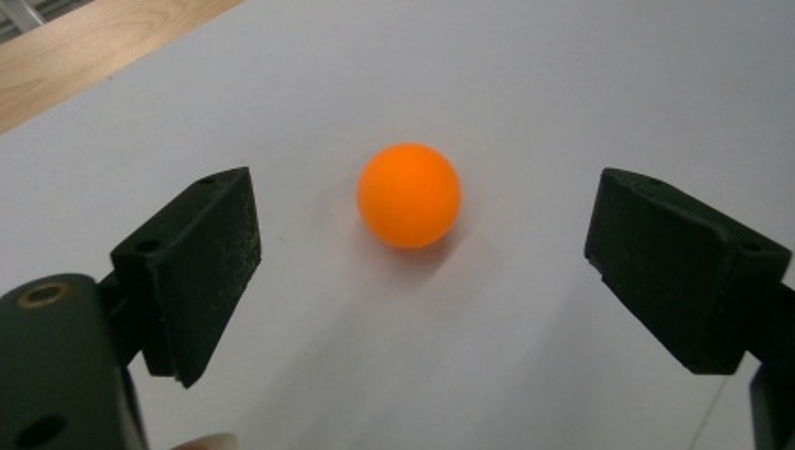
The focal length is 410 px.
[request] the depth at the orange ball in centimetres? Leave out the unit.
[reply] 14.0
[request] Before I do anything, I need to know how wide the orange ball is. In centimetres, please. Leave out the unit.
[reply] 3.7
